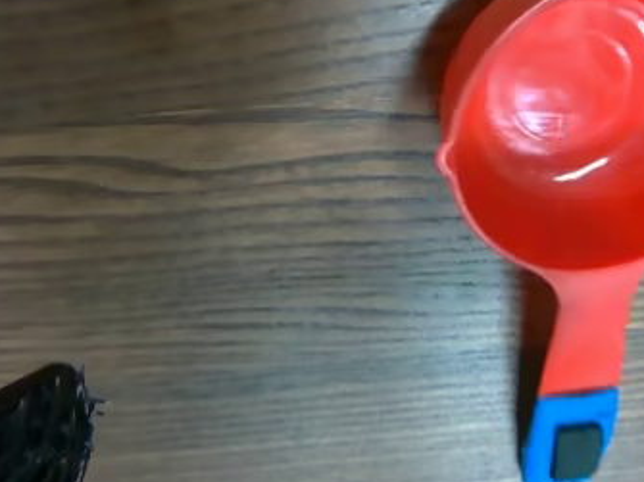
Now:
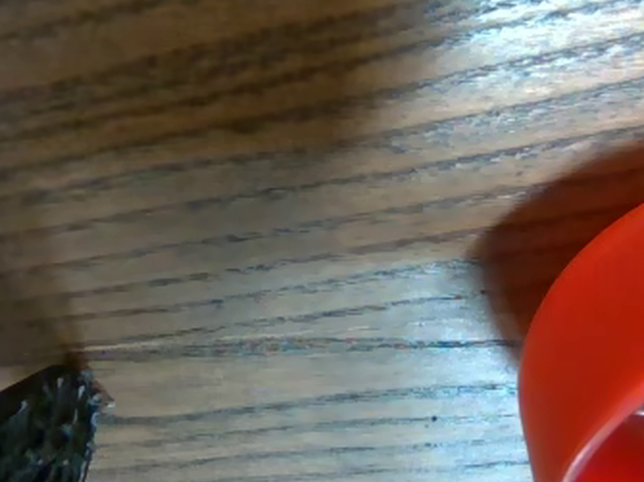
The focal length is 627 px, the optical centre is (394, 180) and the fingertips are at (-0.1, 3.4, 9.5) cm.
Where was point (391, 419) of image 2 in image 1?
[362, 176]
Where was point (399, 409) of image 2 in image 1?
[368, 168]
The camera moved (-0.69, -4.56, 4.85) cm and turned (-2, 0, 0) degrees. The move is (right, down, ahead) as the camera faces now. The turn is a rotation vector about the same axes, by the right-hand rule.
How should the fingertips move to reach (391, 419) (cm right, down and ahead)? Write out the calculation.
In image 1: (362, 176)
Lens distortion: small
With the camera's turn undone = (362, 176) rotated by (2, 0, 0) degrees = (362, 154)
Parallax in y = 154 − 419 = -265 px
Pixels from centre = 154 − 180 = -26 px
Depth = (focal length × move down − pixels from centre × move ahead) / parallax = (627 × (-4.56) − (-26) × 4.85) / (-265) = (-2859.12 − (-126.1)) / (-265) = -2733.02 / (-265) = 10.3 cm
Right of the camera = (x − centre x) × depth / focal length = (391 − 394) × 10.3 / 627 = 0.0 cm
Down from the camera = (y − centre y) × depth / focal length = (419 − 180) × 10.3 / 627 = 3.9 cm
Offset = (right, down, depth) − fingertips = (0.0, 3.9, 10.3) − (-0.1, 3.4, 9.5) = (0.1, 0.5, 0.8) cm
Between the fingers? yes
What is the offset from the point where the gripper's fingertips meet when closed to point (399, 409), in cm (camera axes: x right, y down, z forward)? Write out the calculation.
In image 1: (368, 168)
Lens distortion: small
With the camera's turn undone = (368, 168) rotated by (2, 0, 0) degrees = (368, 146)
Parallax in y = 146 − 409 = -263 px
Pixels from centre = 146 − 180 = -34 px
Depth = (focal length × move down − pixels from centre × move ahead) / parallax = (627 × (-4.56) − (-34) × 4.85) / (-263) = (-2859.12 − (-164.9)) / (-263) = -2694.22 / (-263) = 10.2 cm
Right of the camera = (x − centre x) × depth / focal length = (399 − 394) × 10.2 / 627 = 0.1 cm
Down from the camera = (y − centre y) × depth / focal length = (409 − 180) × 10.2 / 627 = 3.7 cm
Offset = (right, down, depth) − fingertips = (0.1, 3.7, 10.2) − (-0.1, 3.4, 9.5) = (0.2, 0.3, 0.7) cm
Between the fingers? maybe
